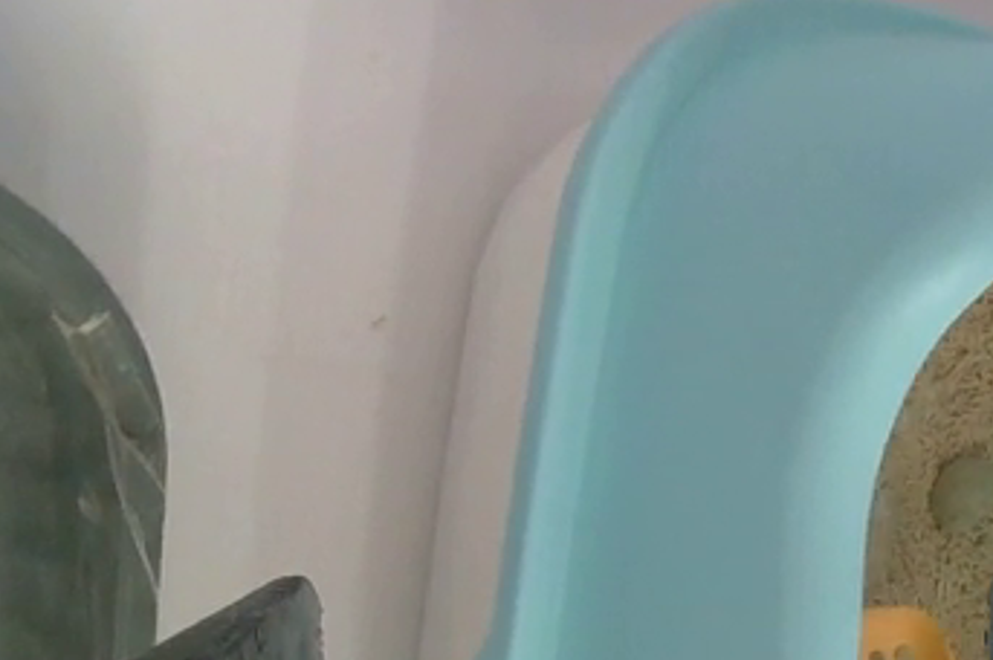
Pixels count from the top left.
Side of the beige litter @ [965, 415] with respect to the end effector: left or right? Right.
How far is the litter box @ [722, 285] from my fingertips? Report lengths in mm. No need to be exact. Roughly 107 millimetres.
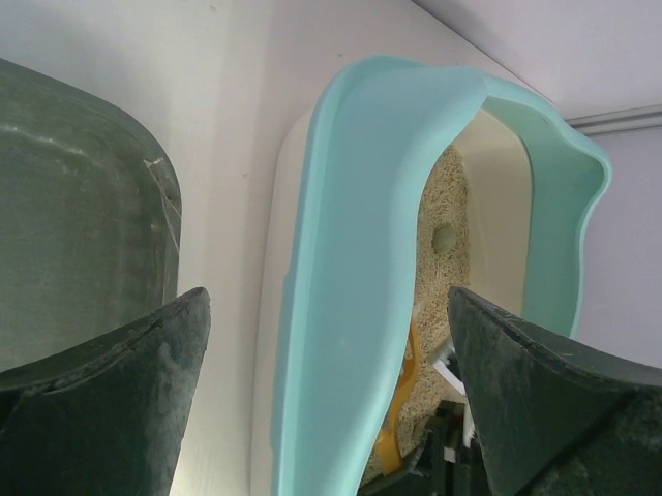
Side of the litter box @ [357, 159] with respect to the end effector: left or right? Right.
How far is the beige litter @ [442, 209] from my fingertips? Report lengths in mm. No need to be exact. Roughly 376 millimetres.
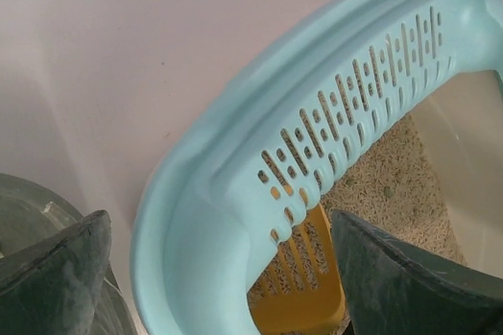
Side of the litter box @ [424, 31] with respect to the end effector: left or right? Right.
